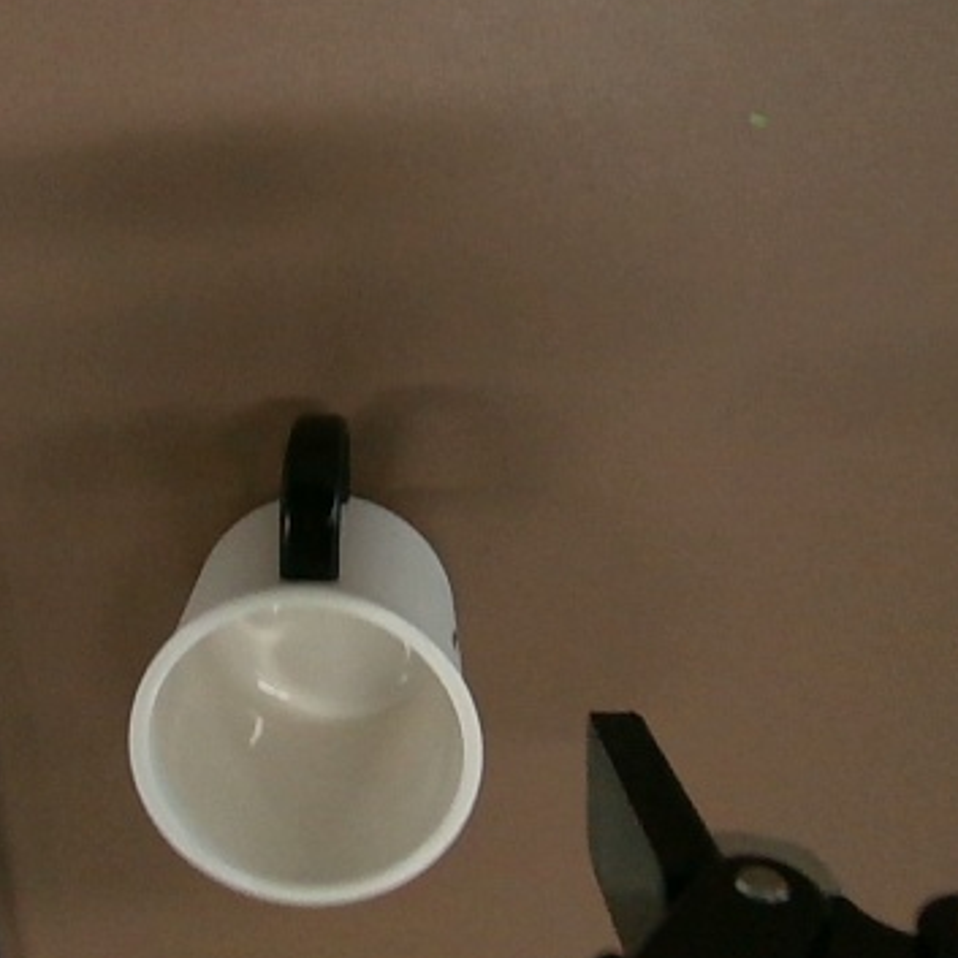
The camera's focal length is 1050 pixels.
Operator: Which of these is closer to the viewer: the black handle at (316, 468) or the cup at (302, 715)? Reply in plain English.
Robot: Weighing the black handle at (316, 468) against the cup at (302, 715) for camera distance, the nearer is the black handle.
